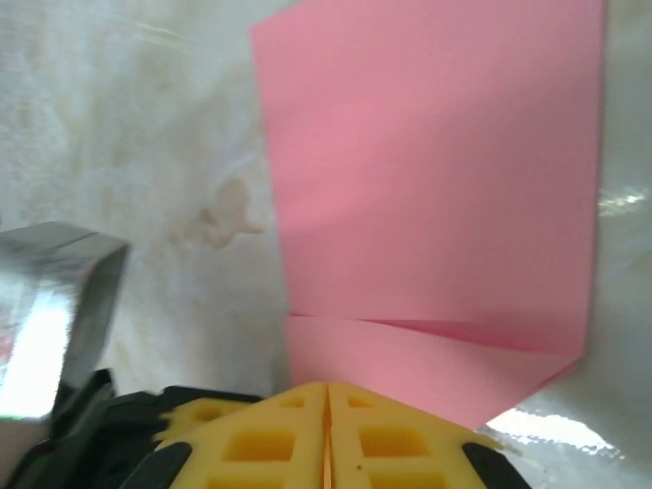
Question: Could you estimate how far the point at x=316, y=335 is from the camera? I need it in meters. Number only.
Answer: 0.149

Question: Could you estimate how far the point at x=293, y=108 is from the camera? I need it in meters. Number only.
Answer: 0.141

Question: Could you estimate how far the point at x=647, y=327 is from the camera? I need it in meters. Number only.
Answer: 0.082

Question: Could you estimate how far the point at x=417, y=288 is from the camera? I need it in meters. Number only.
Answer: 0.118

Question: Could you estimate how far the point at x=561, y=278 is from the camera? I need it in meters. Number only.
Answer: 0.092

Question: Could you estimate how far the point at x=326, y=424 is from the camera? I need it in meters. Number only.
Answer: 0.074

